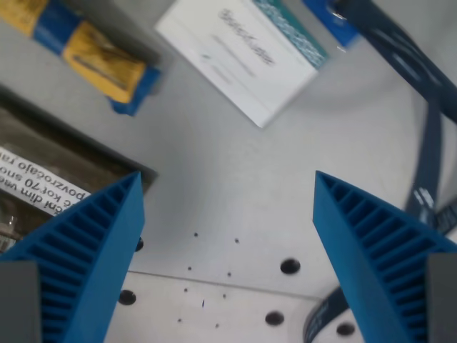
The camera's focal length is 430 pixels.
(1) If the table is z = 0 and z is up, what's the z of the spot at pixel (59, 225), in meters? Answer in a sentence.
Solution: It's 0.219 meters up.
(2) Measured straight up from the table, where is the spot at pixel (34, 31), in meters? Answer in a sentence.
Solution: It's 0.032 meters up.
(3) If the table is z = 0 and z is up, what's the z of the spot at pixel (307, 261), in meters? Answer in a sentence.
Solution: It's 0.000 meters up.
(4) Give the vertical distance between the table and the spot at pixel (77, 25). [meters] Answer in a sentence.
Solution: It's 0.025 meters up.
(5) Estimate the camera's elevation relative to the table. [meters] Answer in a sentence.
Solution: The camera is at 0.314 meters.
